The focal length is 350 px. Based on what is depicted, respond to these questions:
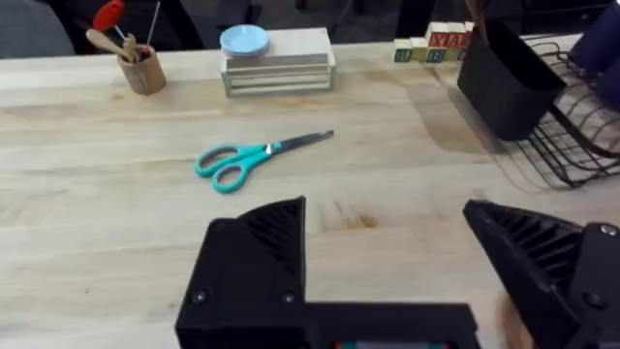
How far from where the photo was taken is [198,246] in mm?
432

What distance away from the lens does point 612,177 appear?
0.505 m

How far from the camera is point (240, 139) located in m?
0.538

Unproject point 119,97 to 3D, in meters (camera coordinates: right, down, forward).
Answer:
(-0.314, -0.135, 0.591)

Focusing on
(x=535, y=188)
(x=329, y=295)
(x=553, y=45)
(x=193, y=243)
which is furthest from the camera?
(x=553, y=45)

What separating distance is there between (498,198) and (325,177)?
23.8 cm

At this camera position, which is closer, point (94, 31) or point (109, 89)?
point (94, 31)

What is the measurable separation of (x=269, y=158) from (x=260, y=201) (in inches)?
2.94

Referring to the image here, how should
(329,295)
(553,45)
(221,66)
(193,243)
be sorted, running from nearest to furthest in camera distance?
1. (329,295)
2. (193,243)
3. (221,66)
4. (553,45)

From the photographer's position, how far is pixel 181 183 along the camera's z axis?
487 mm

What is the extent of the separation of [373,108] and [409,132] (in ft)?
0.244

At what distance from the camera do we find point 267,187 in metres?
0.486

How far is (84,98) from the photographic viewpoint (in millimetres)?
587

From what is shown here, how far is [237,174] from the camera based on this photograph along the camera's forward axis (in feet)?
1.636

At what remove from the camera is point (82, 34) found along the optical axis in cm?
108.5

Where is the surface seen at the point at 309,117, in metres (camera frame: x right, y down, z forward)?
(0.004, -0.097, 0.568)

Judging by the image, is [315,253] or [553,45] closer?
[315,253]

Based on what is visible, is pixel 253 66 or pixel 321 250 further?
pixel 253 66

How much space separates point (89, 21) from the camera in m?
1.054

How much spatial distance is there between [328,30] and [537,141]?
200.5 centimetres

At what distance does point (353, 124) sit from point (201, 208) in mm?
265

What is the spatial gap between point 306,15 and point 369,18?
43.5 cm

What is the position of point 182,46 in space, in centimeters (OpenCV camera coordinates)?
(-35.8, -37.9, 101.4)
